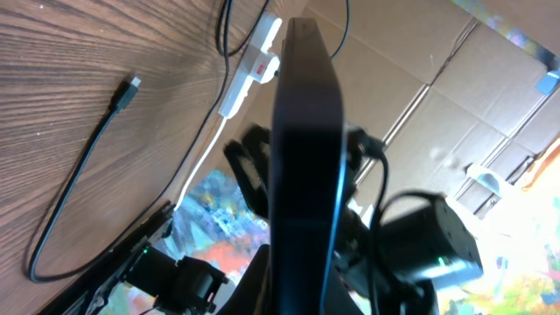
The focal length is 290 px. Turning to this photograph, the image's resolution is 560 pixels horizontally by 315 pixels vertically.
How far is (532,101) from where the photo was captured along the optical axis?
33.20 inches

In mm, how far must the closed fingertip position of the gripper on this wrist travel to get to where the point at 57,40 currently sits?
157

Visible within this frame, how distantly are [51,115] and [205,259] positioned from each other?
3.449 ft

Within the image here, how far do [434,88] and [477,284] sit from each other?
0.748 meters

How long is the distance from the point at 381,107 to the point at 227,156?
0.724m

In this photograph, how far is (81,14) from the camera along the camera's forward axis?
0.492ft

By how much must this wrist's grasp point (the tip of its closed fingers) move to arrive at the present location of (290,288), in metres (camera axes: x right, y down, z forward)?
(0.003, -0.007, -0.037)

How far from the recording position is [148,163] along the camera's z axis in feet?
1.195

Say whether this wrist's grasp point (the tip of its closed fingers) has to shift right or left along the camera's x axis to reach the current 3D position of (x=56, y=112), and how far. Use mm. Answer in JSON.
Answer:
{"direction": "left", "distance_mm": 136}

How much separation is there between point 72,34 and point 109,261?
0.345m

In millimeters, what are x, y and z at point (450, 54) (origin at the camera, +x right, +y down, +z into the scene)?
(501, -305, 833)

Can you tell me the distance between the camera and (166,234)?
585 millimetres

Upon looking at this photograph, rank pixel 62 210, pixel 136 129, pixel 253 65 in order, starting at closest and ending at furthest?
pixel 62 210, pixel 136 129, pixel 253 65

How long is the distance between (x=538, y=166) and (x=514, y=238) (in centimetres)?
26.3

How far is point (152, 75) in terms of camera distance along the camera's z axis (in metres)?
0.253

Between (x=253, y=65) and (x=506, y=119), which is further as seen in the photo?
(x=506, y=119)

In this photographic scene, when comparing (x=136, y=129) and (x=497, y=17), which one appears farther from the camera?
(x=497, y=17)

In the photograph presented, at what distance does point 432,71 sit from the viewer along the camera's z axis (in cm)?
85.0

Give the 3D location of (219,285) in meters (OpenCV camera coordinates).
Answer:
(-0.097, 0.202, 0.447)

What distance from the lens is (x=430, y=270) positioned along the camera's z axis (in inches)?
9.41

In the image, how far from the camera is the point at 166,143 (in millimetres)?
387

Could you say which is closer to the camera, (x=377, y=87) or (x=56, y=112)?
(x=56, y=112)

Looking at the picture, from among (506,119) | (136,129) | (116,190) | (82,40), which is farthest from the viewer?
(506,119)

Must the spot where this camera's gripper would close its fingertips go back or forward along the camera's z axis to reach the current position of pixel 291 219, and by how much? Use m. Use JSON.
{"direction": "back", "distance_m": 0.046}

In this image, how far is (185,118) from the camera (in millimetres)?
398

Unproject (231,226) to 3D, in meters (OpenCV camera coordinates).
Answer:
(-0.186, 0.258, 1.075)
